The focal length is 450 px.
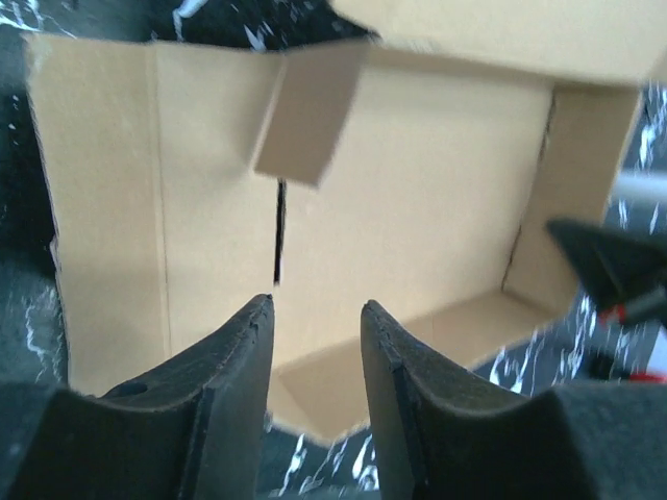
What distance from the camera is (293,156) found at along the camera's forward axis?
0.209 meters

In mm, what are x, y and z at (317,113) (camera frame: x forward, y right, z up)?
(199, -7, 60)

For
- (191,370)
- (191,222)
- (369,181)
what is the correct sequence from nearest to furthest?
(191,370) → (191,222) → (369,181)

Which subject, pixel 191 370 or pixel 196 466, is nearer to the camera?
pixel 196 466

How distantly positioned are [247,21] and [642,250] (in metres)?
0.307

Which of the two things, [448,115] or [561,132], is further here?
[561,132]

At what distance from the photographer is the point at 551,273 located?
387mm

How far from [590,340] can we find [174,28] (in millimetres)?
555

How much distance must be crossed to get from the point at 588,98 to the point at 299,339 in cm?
28.5

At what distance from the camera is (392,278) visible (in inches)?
12.94

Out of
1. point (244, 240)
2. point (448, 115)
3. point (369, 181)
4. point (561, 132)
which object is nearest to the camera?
point (244, 240)

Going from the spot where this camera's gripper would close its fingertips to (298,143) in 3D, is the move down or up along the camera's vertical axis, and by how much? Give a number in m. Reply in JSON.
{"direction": "up", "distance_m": 0.068}

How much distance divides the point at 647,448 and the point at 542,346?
508 millimetres

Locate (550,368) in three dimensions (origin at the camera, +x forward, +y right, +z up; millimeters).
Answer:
(508, 244, -133)

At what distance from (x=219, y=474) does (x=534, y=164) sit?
0.378m

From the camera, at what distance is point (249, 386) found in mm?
105

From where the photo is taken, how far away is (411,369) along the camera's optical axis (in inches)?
3.42

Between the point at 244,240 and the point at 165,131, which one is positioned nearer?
the point at 165,131

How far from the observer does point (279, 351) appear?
0.288 meters

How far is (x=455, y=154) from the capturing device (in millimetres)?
326

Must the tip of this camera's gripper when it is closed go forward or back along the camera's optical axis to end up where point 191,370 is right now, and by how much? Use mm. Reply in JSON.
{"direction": "back", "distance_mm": 64}

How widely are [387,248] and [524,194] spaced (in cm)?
15.5

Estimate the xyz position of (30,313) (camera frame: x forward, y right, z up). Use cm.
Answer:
(21.1, -14.6, -3.0)

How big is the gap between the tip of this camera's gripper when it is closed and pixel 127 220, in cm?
11.0

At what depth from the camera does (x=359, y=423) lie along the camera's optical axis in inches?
10.05

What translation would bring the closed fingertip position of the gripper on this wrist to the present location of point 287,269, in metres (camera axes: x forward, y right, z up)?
(0.124, -0.022, 0.007)

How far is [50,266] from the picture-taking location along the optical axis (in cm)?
21.2
